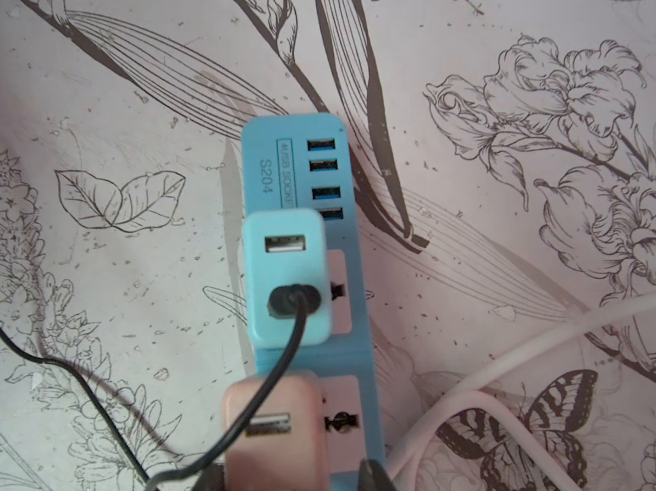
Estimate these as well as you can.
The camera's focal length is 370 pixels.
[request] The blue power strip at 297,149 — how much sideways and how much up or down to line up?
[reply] right: 0.000 metres, up: 0.060 metres
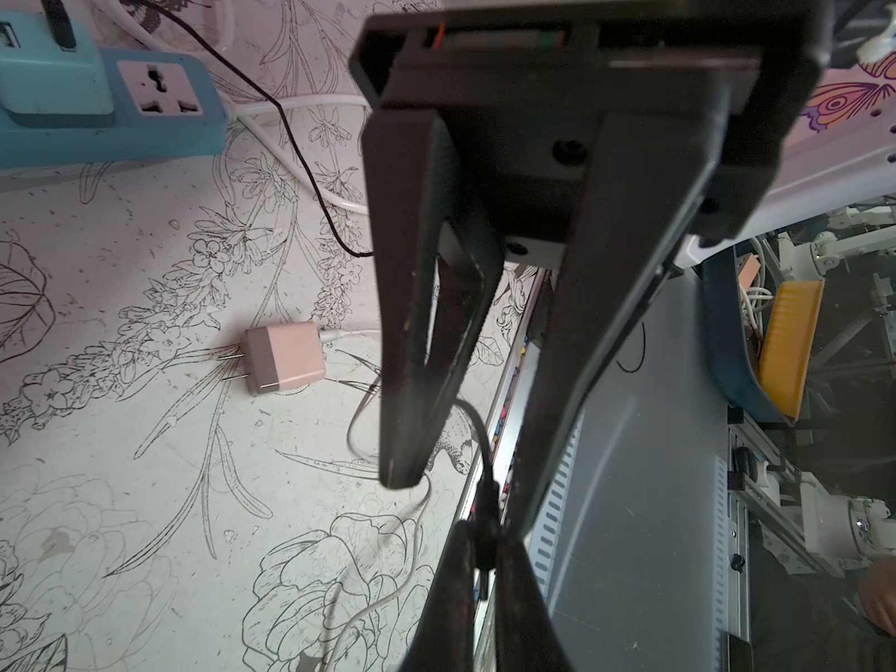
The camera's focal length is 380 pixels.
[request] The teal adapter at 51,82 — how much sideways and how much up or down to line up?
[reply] left: 0.207 metres, up: 0.106 metres
